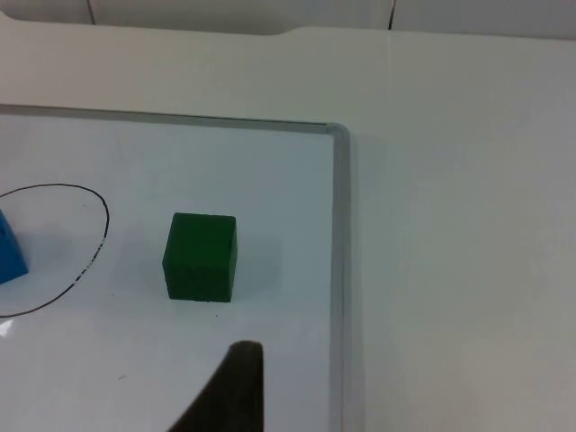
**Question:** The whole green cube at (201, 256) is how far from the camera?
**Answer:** 15.6 inches

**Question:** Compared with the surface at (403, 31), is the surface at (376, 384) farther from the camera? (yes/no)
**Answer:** no

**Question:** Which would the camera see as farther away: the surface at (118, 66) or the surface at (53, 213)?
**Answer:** the surface at (118, 66)

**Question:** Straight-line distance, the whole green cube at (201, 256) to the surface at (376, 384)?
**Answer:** 6.1 inches

